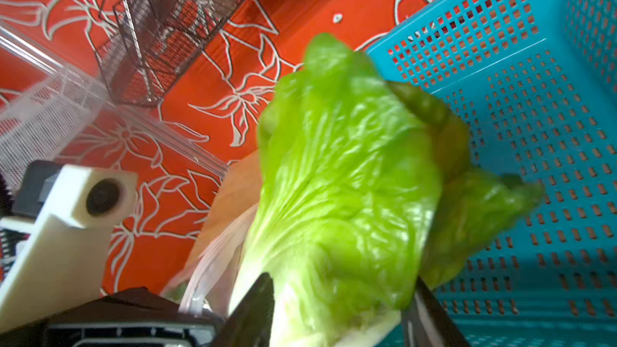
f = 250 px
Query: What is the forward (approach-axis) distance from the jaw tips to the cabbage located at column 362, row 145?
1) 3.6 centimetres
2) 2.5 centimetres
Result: 2
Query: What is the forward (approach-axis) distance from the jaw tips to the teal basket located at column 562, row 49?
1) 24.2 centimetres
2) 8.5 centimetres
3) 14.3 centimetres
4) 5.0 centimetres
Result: 1
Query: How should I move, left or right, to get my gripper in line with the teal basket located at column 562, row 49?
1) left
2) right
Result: 2
